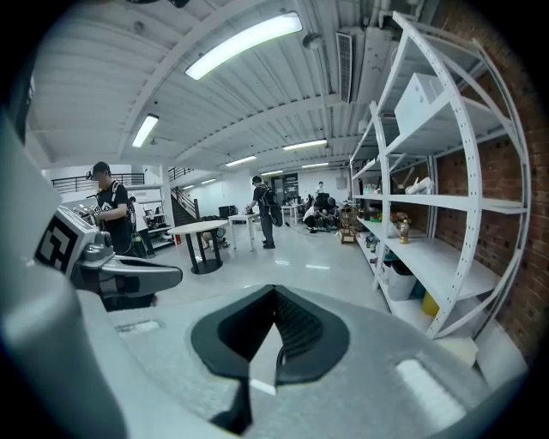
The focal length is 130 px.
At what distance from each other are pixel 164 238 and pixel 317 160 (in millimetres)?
5999

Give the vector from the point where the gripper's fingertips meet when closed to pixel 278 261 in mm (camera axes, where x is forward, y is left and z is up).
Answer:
(1990, -54, -623)

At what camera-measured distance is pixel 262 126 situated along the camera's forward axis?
2.70 metres

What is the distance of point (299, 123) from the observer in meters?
2.69

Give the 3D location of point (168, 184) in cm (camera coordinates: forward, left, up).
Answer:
(337.8, 342.3, 117.2)

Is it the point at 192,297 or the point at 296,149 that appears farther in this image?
the point at 296,149

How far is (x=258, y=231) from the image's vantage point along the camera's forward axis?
14.101 feet

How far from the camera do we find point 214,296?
128.9cm

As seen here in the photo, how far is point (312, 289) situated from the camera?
1.34 m

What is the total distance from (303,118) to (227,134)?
1770 millimetres

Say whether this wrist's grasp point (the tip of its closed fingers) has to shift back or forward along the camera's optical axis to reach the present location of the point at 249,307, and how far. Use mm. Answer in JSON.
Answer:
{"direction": "back", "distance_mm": 33}

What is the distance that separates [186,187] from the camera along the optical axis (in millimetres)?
5000

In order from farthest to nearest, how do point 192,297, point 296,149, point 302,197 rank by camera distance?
point 302,197 → point 296,149 → point 192,297

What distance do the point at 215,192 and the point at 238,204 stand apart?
111.4 centimetres

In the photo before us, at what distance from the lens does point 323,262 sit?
190.1 cm

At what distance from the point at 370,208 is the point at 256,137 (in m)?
3.33

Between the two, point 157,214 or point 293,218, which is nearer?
point 157,214

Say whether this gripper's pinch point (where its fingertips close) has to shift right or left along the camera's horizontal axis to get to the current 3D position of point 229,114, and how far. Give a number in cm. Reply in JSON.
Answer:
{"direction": "left", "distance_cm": 91.0}

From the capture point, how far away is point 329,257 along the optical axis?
2044mm

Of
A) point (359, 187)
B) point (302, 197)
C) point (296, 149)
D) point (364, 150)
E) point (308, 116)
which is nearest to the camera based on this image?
point (364, 150)

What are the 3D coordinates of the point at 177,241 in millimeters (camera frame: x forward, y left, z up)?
(3349, 2940, -605)

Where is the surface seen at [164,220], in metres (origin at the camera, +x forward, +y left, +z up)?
(3.309, 3.461, 0.017)

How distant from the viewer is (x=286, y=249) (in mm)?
2604

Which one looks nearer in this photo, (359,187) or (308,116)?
(308,116)

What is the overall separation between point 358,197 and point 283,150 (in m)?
3.19

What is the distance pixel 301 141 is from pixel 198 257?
13.915ft

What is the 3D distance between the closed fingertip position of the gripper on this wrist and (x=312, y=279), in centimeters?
165.5
